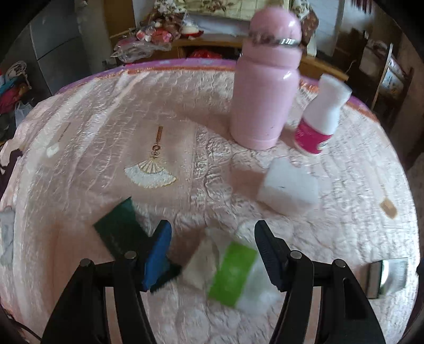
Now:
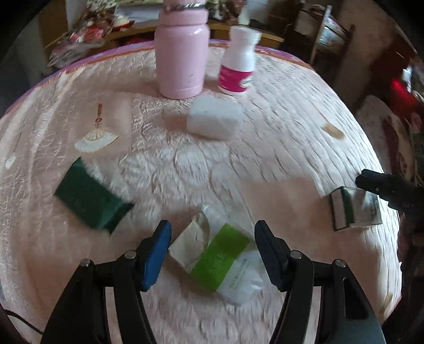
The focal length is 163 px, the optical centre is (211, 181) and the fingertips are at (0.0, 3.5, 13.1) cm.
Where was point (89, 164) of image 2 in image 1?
[140, 207]
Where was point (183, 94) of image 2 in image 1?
[257, 145]
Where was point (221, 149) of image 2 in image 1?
[286, 230]
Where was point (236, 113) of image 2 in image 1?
[312, 193]
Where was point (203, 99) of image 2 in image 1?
[281, 167]
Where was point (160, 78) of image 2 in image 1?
[235, 118]
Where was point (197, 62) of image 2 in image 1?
[280, 114]
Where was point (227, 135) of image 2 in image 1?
[295, 214]
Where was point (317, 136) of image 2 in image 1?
[374, 216]
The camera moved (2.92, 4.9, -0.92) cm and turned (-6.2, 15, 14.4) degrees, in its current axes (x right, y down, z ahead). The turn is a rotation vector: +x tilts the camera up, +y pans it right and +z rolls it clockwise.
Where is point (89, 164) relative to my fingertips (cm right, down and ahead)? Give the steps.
In image 1: (140, 207)
Lens distortion: too large to triangulate
Estimated depth ≈ 14.6 cm
Right of the camera ≈ -13.8 cm
Down from the camera ≈ -2.0 cm
Offset = (right, down, depth) - fingertips = (-13.8, -2.0, 14.6) - (0.0, 3.5, 13.1) = (-13.8, -5.5, 1.5) cm
Between the fingers? no
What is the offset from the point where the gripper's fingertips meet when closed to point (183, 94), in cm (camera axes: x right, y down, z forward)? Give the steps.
In image 1: (257, 145)
Lens distortion: too large to triangulate
Estimated depth ≈ 19.8 cm
Right of the camera ≈ -3.9 cm
Down from the camera ≈ -12.0 cm
Offset = (right, down, depth) - fingertips = (-3.9, -12.0, 19.8) - (0.0, 3.5, 13.1) = (-3.9, -15.5, 6.7) cm
Between the fingers? no
